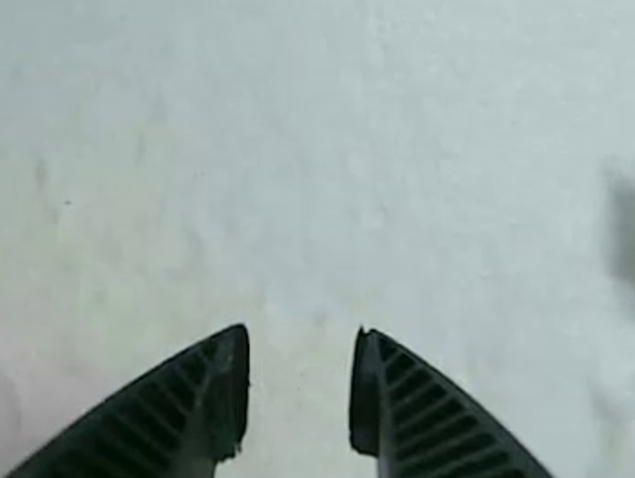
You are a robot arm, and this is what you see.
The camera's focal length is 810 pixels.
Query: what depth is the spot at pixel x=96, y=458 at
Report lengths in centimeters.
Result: ~9.9 centimeters
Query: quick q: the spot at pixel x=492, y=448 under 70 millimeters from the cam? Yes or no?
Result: no
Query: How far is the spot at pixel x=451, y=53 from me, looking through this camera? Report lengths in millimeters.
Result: ~278 millimeters
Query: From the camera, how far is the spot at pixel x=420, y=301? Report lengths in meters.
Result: ~0.223 meters
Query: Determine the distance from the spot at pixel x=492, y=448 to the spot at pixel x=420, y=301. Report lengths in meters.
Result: ~0.121 meters
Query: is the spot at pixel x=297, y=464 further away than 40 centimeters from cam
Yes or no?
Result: no
